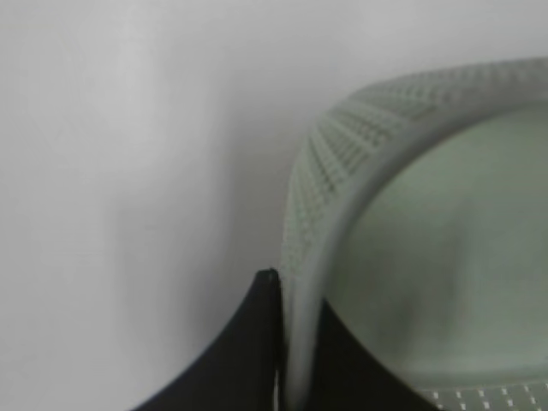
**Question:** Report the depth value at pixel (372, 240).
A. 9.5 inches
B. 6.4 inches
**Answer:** B

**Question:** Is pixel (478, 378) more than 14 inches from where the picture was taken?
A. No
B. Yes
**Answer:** A

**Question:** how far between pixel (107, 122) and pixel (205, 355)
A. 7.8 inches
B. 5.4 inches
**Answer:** B

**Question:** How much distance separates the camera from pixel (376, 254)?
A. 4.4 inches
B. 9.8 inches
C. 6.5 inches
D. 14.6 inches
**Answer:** C

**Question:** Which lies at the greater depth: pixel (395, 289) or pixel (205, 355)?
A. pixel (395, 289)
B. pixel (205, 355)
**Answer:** A

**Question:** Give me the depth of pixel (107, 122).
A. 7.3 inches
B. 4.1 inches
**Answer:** A

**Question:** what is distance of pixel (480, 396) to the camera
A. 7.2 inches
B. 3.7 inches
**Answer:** A

